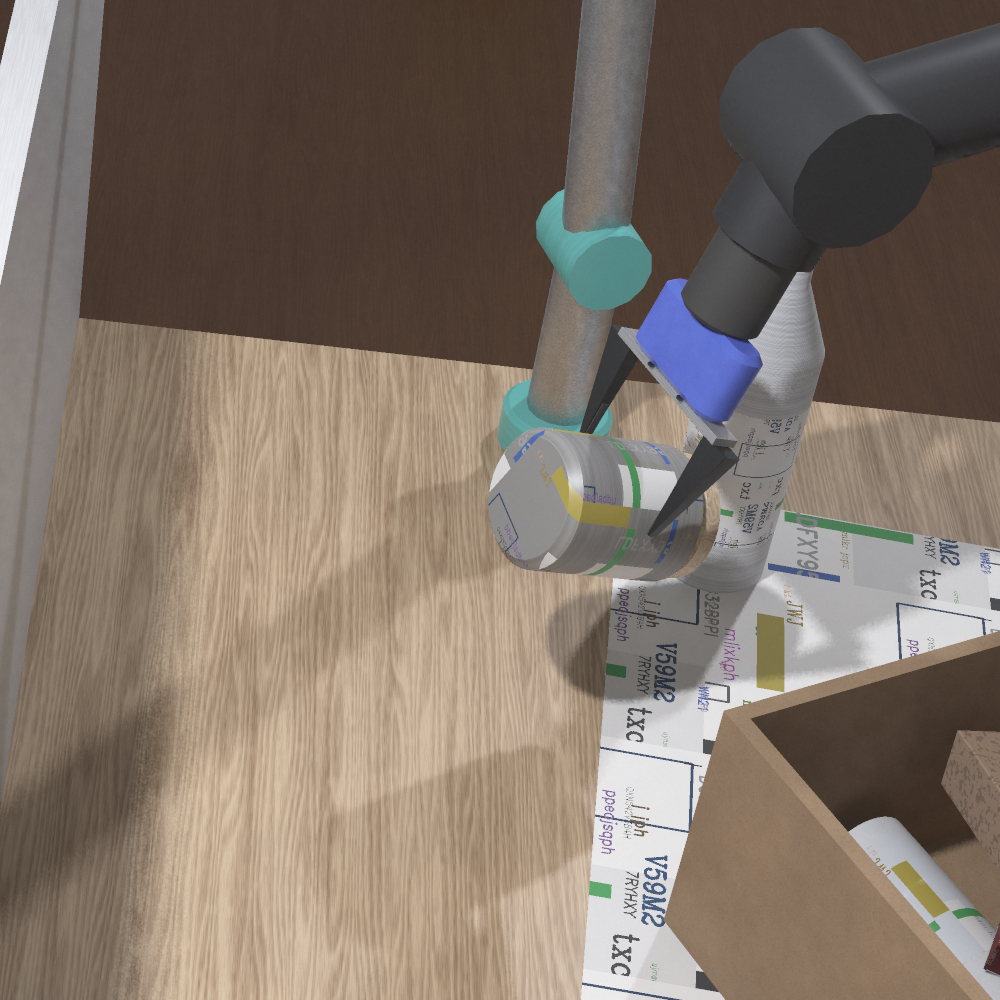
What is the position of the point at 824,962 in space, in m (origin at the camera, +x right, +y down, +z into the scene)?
(0.177, 0.252, 1.456)

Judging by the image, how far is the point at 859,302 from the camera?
3.89 meters

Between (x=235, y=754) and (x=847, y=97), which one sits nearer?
(x=847, y=97)

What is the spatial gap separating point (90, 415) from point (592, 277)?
0.37 meters

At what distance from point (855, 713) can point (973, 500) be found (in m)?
0.48

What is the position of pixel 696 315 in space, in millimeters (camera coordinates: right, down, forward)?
(114, -107, 1554)

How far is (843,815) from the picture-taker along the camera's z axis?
5.270 feet

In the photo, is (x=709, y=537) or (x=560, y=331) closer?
(x=709, y=537)

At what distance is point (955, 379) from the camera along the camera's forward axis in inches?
148.45

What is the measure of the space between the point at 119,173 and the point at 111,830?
2.38 meters

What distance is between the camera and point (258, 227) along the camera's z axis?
3.79 metres

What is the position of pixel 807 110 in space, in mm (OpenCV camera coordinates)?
(170, -215, 1476)

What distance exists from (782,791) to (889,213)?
1.087 feet

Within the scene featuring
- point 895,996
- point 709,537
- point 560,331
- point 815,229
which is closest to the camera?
point 895,996

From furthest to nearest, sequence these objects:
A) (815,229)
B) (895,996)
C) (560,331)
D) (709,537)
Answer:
(560,331) → (709,537) → (815,229) → (895,996)

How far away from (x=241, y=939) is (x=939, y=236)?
2.75 meters

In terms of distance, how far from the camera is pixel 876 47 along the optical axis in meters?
4.55

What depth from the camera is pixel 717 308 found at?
154.6cm

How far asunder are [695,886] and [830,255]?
2.52 meters

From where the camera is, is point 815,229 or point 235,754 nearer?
point 815,229

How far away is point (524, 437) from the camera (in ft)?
5.27

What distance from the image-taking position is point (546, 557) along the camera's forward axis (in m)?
1.58

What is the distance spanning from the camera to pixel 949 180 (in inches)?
166.23
